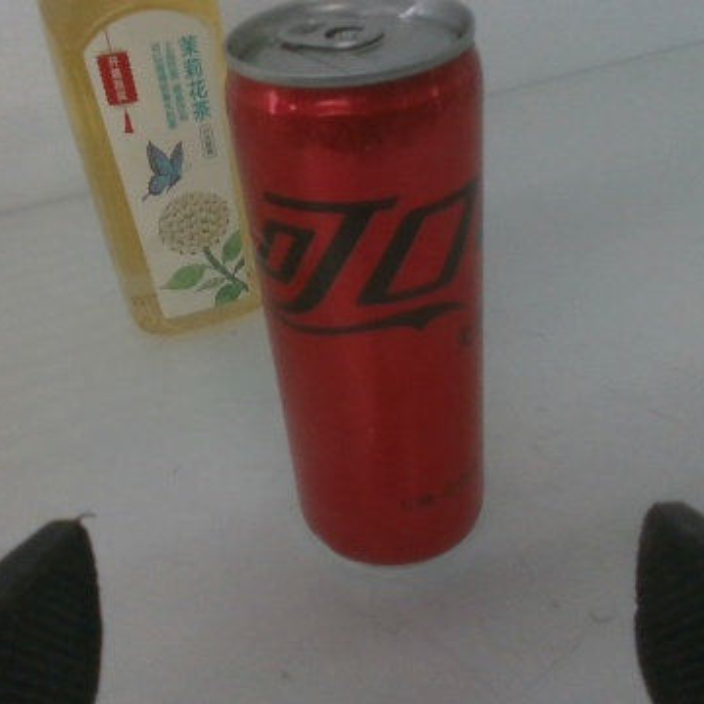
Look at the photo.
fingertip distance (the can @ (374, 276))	8.8 cm
